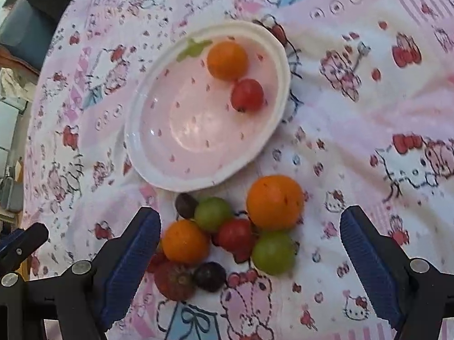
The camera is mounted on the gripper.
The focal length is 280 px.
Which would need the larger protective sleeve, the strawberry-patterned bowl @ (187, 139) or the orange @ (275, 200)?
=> the strawberry-patterned bowl
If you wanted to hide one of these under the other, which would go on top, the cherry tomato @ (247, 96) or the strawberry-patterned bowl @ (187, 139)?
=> the strawberry-patterned bowl
